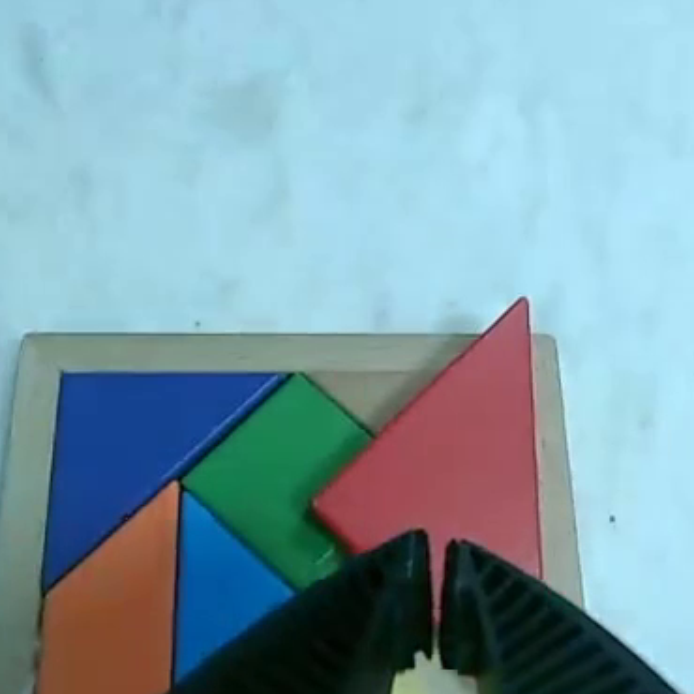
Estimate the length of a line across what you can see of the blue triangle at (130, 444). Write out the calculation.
Actual size ≈ 3.2 cm
Edges: (70, 374), (164, 483)
Size in pixels = √((164 - 70)² + (483 - 374)²) = 144 px
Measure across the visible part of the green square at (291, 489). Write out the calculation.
Actual size ≈ 3.6 cm
Edges: (243, 541), (356, 421)
Size in pixels = √((356 - 243)² + (541 - 421)²) = 165 px
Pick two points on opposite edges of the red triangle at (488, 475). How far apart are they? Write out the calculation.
Actual size ≈ 4.0 cm
Edges: (413, 400), (539, 526)
Size in pixels = √((539 - 413)² + (526 - 400)²) = 178 px
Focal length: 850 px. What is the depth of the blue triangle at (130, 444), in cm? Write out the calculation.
Distance = focal length · actual size / size in pixels = 850 · 3.2 / 144 = 18.9 cm
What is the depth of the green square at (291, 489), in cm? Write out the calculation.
Distance = focal length · actual size / size in pixels = 850 · 3.6 / 165 = 18.5 cm
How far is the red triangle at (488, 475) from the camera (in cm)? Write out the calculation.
Distance = focal length · actual size / size in pixels = 850 · 4.0 / 178 = 19.1 cm
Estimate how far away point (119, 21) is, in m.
0.223
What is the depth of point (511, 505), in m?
0.190
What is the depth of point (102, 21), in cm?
22.3
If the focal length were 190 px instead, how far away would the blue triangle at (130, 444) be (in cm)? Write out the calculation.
Distance = focal length · actual size / size in pixels = 190 · 3.2 / 144 = 4.2 cm
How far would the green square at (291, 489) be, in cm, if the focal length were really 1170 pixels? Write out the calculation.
Distance = focal length · actual size / size in pixels = 1170 · 3.6 / 165 = 25.5 cm
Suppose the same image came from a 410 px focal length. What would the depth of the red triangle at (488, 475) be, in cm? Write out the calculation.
Distance = focal length · actual size / size in pixels = 410 · 4.0 / 178 = 9.2 cm
